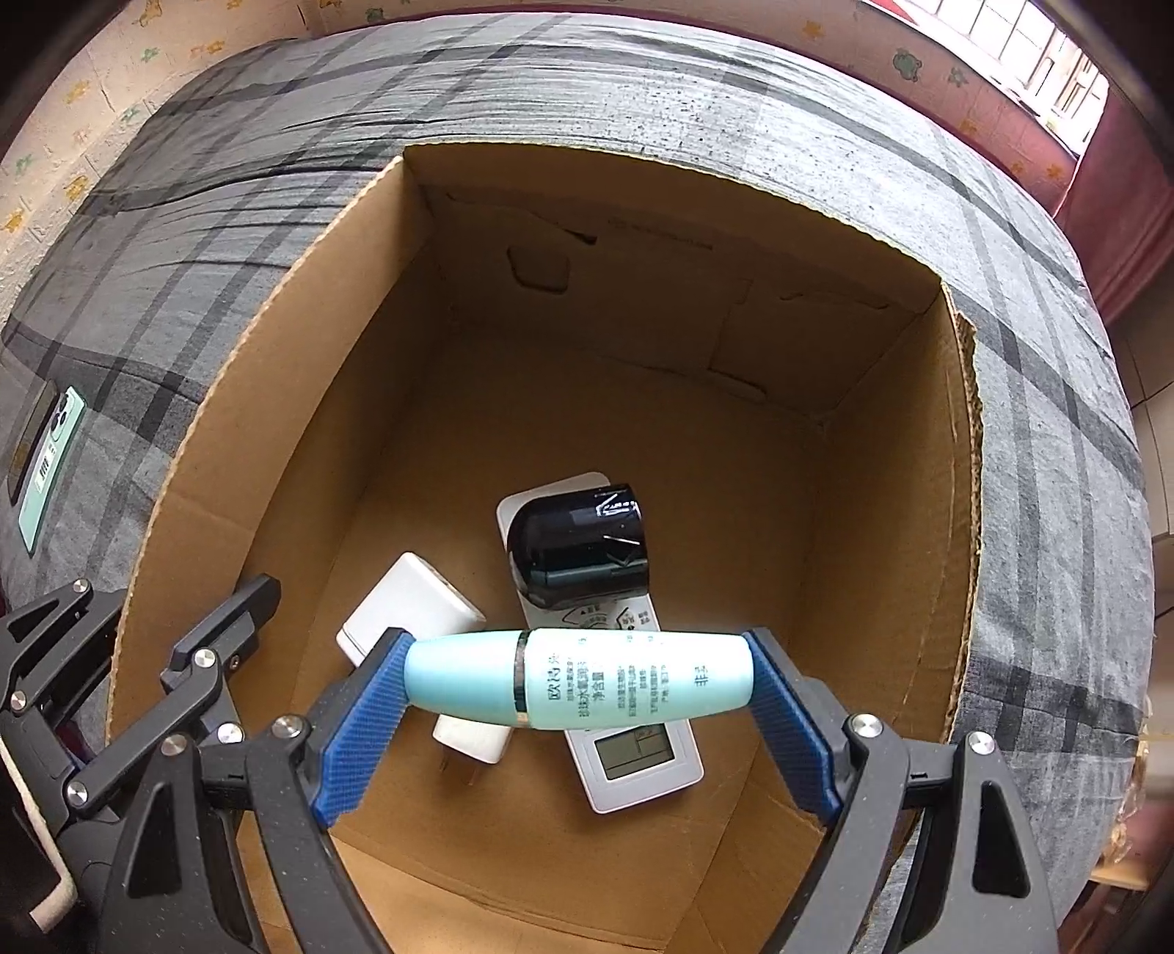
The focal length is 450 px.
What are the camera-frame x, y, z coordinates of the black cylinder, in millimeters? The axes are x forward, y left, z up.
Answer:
(136, 1, -11)
